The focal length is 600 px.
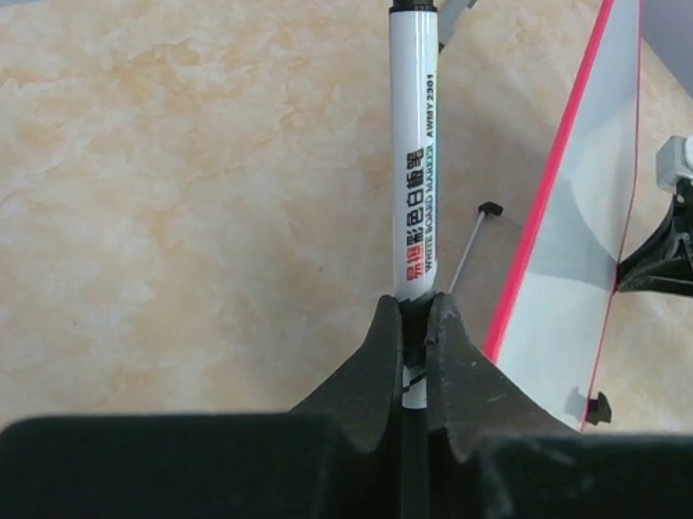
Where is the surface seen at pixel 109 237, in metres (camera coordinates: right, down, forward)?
(-0.165, -0.016, 0.444)

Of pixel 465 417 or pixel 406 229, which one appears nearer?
pixel 465 417

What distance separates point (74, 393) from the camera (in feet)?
1.309

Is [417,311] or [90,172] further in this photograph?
[90,172]

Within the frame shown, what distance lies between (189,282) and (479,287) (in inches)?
9.81

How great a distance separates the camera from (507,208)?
0.586m

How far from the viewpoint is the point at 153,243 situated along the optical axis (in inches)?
17.84

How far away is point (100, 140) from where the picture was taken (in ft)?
1.545

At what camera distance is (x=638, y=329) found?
0.584m

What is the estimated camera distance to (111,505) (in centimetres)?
3.3

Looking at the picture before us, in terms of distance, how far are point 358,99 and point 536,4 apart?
1.132 feet

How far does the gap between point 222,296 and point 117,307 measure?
0.070 metres

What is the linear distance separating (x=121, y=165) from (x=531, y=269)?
1.115ft

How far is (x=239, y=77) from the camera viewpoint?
0.539 m

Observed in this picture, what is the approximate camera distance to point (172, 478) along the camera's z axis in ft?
0.111

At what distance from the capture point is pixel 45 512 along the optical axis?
0.034 m

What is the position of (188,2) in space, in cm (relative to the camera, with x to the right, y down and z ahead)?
(-14.2, -23.4, 55.3)

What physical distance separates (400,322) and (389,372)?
1.11 inches

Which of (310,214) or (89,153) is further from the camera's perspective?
(310,214)

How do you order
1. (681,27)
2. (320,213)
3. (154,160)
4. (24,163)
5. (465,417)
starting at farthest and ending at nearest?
(681,27) → (320,213) → (154,160) → (24,163) → (465,417)

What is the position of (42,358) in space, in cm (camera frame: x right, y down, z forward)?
(-18.7, 6.1, 40.1)

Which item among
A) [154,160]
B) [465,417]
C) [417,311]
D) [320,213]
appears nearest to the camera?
[465,417]

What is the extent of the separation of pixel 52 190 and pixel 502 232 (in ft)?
1.244
